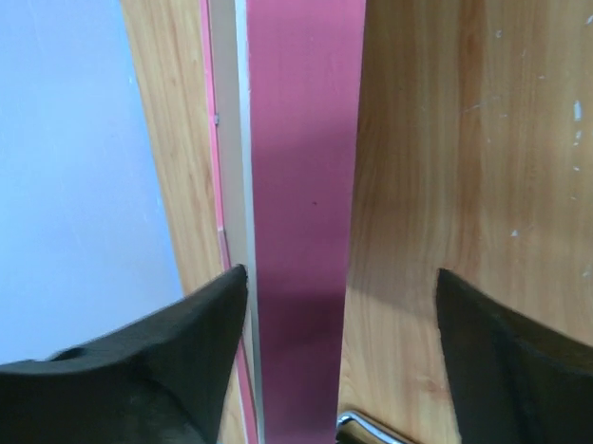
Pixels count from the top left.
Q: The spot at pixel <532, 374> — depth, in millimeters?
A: ~67 millimeters.
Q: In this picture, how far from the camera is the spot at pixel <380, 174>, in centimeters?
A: ~27.4 centimeters.
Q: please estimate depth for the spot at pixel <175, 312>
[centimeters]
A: ~10.1 centimeters.
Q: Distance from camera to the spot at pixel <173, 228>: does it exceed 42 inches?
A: No.
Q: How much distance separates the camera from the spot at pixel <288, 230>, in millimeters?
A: ~104 millimeters.
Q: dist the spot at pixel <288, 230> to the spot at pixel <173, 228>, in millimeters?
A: ~495 millimeters.
